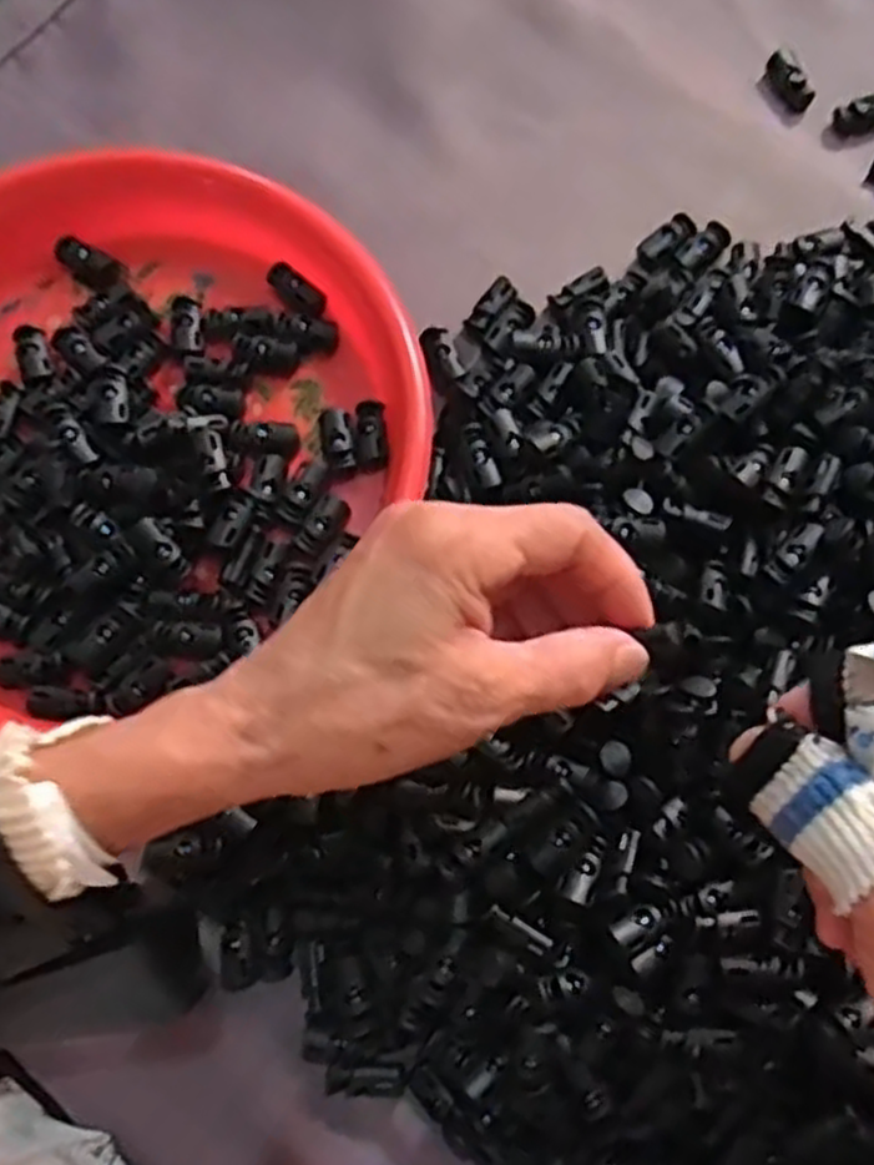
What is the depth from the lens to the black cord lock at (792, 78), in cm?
43.4
